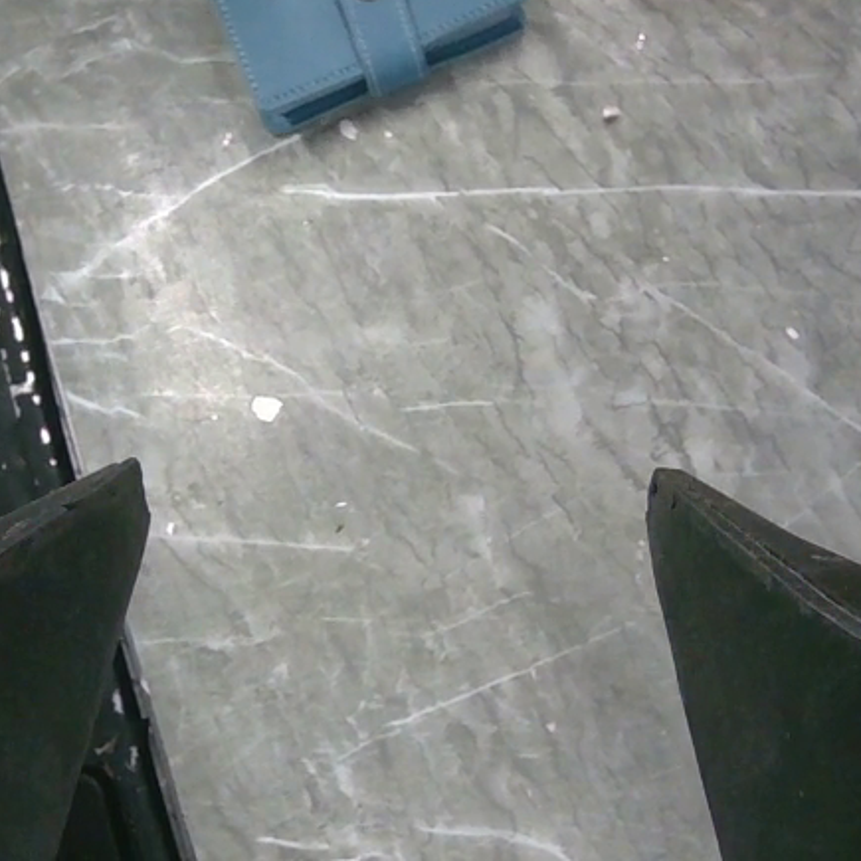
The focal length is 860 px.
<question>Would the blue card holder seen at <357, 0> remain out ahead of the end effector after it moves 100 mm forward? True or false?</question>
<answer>True.</answer>
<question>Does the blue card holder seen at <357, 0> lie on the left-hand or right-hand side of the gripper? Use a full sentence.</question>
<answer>To grasp the blue card holder seen at <357, 0>, the jaws have to slide left.</answer>
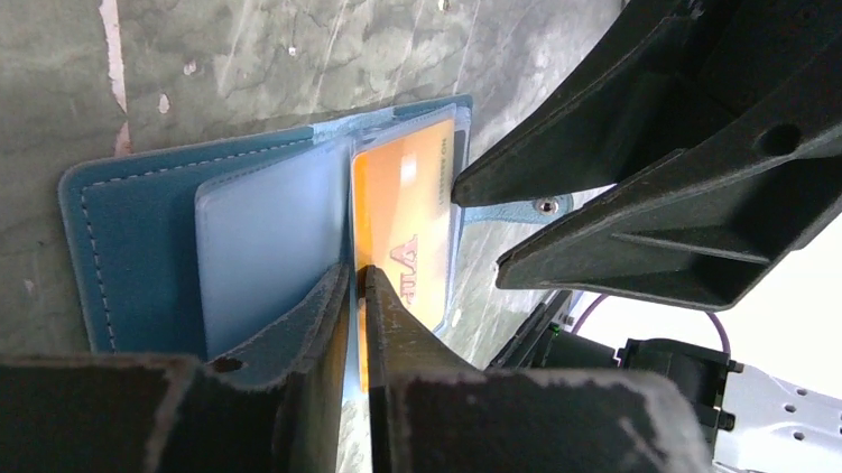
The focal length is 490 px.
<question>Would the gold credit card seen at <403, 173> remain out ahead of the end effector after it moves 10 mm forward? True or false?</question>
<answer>True.</answer>
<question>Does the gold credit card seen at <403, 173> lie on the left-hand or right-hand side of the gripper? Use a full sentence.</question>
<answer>To grasp the gold credit card seen at <403, 173>, the jaws have to slide right.</answer>
